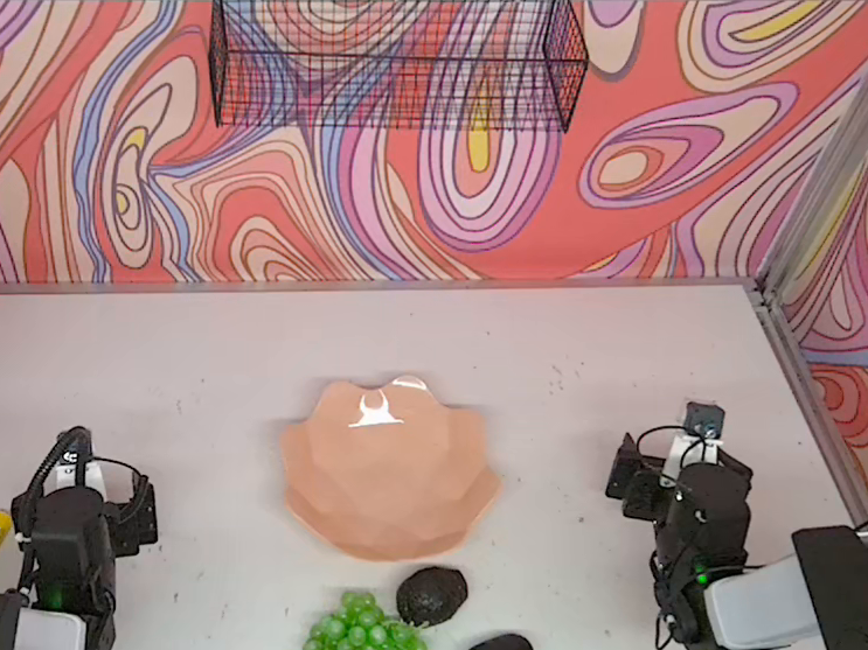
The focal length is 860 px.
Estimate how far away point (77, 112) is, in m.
1.063
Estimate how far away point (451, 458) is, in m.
1.024
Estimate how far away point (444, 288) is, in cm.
127.2
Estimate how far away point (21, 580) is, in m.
0.750
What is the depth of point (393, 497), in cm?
101.9
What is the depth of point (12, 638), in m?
0.514
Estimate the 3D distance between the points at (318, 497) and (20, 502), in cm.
33.5
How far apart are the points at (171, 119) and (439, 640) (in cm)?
69.6
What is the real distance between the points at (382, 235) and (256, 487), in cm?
42.1
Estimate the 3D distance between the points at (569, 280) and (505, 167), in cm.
23.1
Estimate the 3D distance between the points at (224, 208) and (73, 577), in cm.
60.6
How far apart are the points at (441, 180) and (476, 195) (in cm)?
5.6
